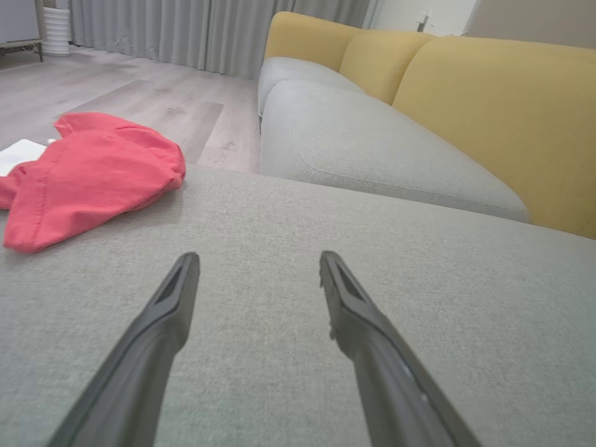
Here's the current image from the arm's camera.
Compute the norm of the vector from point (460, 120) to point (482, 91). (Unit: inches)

Estimated: 3.9 inches.

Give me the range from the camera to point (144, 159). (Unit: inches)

I'd estimate 10.2 inches.

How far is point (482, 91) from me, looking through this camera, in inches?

40.2 inches, roughly.

